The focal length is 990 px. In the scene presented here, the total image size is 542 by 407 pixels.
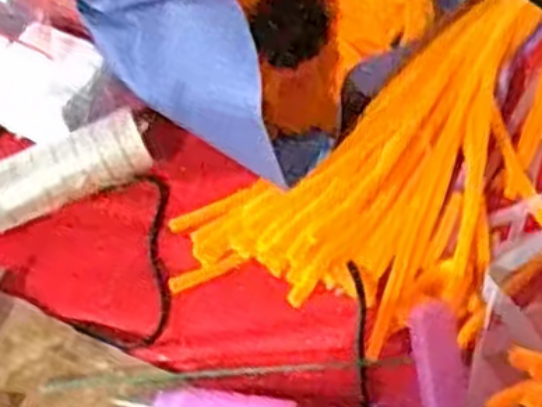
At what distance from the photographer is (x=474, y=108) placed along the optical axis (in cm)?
55.4

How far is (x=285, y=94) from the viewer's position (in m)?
0.57

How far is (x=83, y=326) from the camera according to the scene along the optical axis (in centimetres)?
53.9

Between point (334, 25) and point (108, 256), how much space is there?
0.598 ft

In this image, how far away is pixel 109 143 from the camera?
22.84 inches

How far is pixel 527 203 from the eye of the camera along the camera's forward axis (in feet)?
1.77

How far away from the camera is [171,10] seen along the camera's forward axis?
0.52m

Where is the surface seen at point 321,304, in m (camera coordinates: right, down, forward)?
(0.028, 0.053, 0.521)

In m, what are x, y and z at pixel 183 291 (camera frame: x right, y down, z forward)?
(-0.046, 0.048, 0.543)

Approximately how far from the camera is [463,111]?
55.1 cm

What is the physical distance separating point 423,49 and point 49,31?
0.23 m

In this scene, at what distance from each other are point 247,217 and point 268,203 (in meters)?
0.01

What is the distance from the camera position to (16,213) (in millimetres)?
577

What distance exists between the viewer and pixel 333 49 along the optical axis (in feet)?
1.89

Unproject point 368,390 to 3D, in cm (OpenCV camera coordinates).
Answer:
(4.9, 9.4, 49.1)
